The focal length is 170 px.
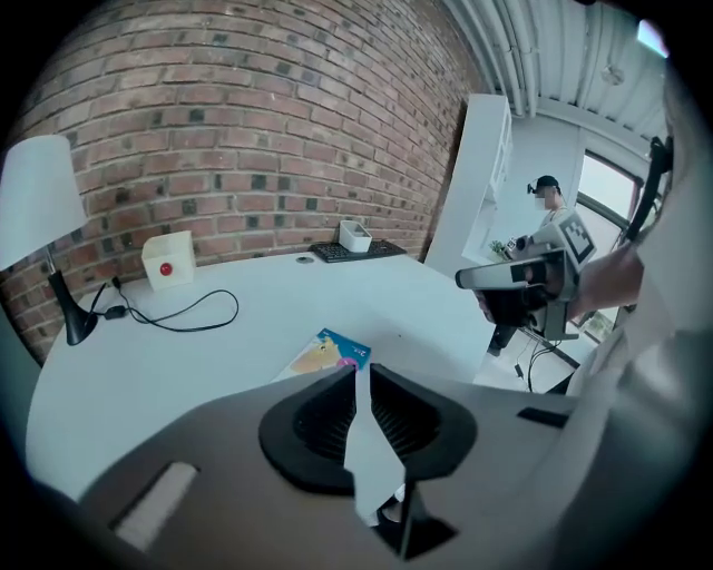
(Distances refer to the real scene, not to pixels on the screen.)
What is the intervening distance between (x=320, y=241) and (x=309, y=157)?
30.0 centimetres

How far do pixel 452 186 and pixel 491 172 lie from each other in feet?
0.893

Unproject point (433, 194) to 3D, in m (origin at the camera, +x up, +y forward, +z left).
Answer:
(0.603, 1.014, -0.505)

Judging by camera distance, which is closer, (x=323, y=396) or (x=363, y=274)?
(x=323, y=396)

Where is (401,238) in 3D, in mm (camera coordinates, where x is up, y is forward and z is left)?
(273, 1007, -260)

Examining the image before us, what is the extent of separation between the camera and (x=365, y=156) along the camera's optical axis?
572 millimetres

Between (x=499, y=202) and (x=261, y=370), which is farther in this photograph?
(x=499, y=202)

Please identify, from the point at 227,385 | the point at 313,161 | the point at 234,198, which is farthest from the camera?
the point at 313,161

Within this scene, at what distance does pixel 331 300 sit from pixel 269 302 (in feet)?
0.444

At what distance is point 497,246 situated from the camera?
3.942 feet

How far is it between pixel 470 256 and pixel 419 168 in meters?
0.691

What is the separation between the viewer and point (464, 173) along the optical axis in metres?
0.884

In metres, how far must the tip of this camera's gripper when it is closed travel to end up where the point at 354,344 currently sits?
0.150

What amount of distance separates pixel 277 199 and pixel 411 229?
2.723 feet

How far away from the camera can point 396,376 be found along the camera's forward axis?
0.086 meters

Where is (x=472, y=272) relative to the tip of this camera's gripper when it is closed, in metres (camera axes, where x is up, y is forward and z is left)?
(0.066, 0.064, -0.124)

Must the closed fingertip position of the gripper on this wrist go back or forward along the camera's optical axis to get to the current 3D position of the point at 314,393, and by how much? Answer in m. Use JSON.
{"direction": "back", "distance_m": 0.040}

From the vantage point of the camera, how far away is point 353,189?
2.034ft

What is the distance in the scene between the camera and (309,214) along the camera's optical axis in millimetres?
552

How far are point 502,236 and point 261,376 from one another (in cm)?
228.6

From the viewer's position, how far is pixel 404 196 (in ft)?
2.744

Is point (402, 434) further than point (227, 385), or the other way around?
point (227, 385)

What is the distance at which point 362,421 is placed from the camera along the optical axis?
0.170 metres

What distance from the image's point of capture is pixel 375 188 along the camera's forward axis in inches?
27.06

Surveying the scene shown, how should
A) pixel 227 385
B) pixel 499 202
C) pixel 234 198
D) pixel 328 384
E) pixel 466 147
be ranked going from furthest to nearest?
1. pixel 499 202
2. pixel 466 147
3. pixel 234 198
4. pixel 227 385
5. pixel 328 384

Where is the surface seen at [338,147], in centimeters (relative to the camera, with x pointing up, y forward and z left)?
(46.8, 48.7, 7.4)

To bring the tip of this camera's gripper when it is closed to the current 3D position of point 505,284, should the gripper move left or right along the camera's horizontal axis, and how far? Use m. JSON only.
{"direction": "right", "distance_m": 0.154}
